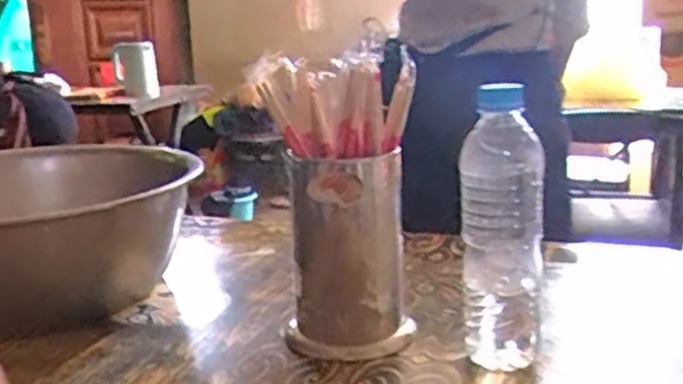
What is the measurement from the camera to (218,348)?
0.651 meters

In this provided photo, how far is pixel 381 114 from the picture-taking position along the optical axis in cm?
58.9

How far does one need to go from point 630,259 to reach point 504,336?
37.0cm

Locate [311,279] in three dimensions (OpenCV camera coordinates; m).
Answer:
(-0.028, 0.080, 0.665)

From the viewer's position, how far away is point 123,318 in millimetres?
731

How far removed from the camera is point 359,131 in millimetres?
611

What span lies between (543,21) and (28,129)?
1.726 m

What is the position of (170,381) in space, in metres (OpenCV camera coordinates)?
(-0.140, 0.155, 0.594)

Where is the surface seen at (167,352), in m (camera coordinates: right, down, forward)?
(-0.156, 0.144, 0.650)

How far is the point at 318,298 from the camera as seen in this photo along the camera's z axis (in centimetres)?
66.6

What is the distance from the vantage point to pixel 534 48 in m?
1.653

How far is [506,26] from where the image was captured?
1.672m

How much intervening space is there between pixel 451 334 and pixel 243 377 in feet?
0.632

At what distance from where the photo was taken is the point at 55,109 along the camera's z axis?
2.609m

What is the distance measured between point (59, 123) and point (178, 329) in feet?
6.794

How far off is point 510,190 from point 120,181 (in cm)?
53.3

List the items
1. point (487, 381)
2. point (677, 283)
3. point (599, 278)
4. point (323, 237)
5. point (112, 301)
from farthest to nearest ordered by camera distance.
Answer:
point (599, 278), point (677, 283), point (112, 301), point (323, 237), point (487, 381)

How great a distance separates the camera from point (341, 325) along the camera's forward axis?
2.155 feet

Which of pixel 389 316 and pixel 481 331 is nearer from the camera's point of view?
pixel 481 331

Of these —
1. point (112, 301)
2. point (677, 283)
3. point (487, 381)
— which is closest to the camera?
point (487, 381)

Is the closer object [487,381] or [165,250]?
[487,381]

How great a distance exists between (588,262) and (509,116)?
0.421 m

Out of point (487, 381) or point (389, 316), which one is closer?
point (487, 381)
